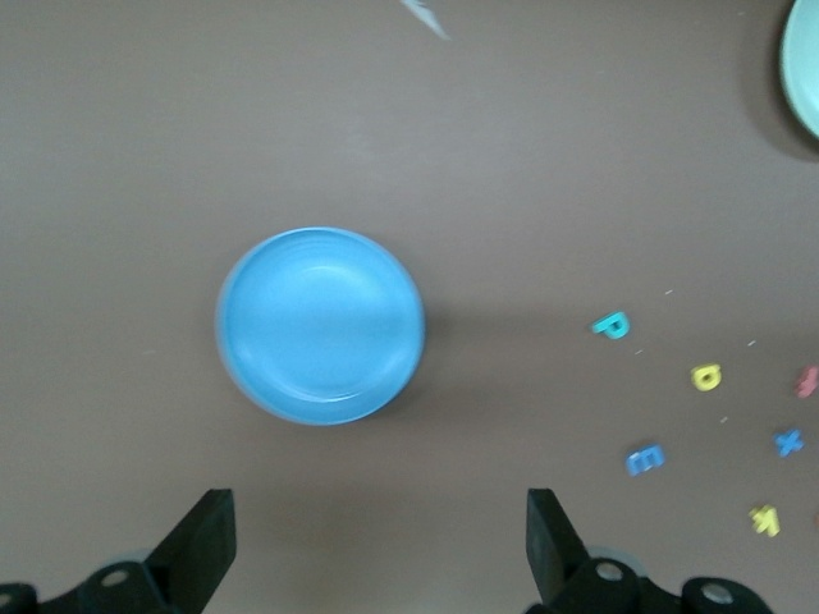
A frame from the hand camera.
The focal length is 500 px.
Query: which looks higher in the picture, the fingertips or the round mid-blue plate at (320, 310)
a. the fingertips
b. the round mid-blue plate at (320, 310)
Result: b
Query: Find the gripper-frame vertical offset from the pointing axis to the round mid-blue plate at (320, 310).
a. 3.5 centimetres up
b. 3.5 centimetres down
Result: a
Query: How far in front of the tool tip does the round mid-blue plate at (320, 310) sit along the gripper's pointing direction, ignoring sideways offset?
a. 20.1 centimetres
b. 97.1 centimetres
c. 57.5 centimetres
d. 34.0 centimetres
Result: d
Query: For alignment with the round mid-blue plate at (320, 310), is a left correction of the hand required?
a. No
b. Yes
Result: b
